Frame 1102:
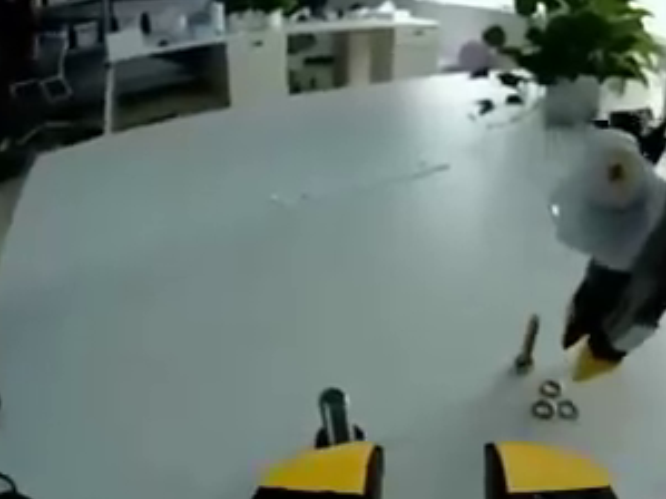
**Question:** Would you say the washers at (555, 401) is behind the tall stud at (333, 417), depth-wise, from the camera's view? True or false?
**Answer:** true

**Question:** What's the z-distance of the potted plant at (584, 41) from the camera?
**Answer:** around 839mm

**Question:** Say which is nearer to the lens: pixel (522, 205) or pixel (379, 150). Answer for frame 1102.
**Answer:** pixel (522, 205)

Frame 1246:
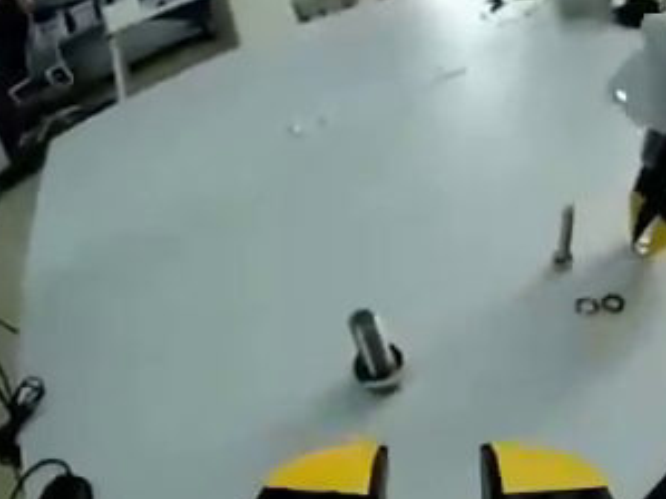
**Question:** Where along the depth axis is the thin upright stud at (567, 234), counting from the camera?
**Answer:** around 339mm

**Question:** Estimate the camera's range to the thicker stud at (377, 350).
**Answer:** around 302mm

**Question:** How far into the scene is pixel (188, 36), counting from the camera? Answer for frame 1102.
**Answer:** around 2859mm

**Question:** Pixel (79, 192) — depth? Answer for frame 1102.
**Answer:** around 773mm

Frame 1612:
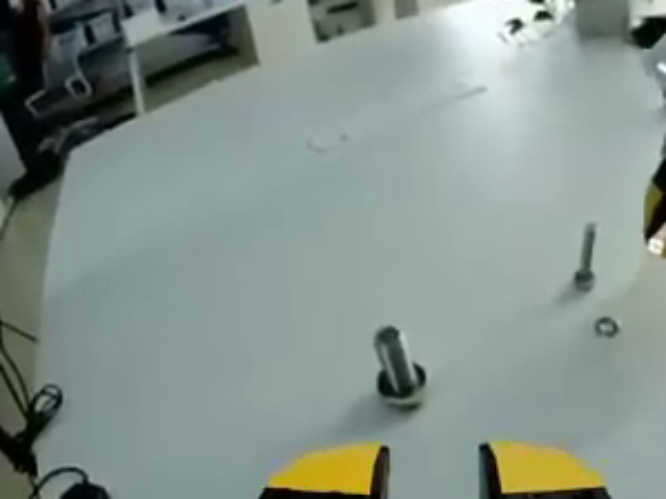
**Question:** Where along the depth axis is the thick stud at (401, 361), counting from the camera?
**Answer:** around 301mm

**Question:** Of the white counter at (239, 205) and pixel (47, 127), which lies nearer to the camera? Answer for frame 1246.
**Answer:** the white counter at (239, 205)

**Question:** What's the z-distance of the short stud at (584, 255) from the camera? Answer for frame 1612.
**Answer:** around 339mm

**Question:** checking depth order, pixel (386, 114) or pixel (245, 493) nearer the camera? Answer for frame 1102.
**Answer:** pixel (245, 493)

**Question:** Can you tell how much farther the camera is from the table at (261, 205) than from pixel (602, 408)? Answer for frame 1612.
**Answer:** around 314mm

